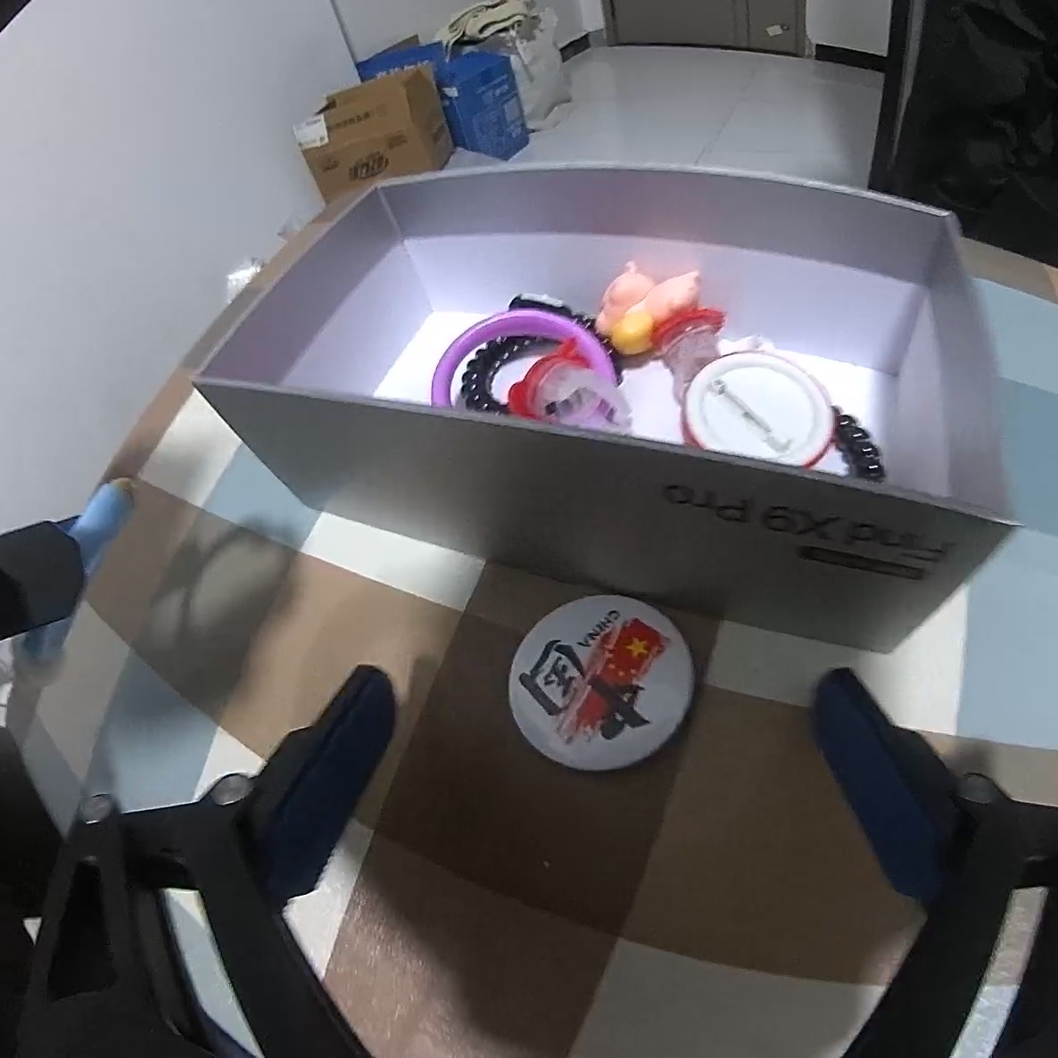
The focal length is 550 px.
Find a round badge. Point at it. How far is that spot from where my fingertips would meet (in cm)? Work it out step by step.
Where the fingertips would meet: at (612, 669), depth ≈ 12.9 cm
Round badge: at (599, 681), depth ≈ 11.9 cm
Forward = object depth - fingertip depth = 11.9 - 12.9 = -1.0 cm
Right of the fingertips ≈ -0.3 cm
Down from the fingertips ≈ 0.0 cm
Straight-line distance = √(forward² + right² + down²) = √((-1.0)² + (-0.3)² + 0.0²) = 1.0 cm
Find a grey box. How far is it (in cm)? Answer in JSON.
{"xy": [847, 278], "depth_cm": 13.5}
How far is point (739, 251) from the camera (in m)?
0.141
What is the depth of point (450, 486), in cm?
11.1
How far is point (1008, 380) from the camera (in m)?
0.152
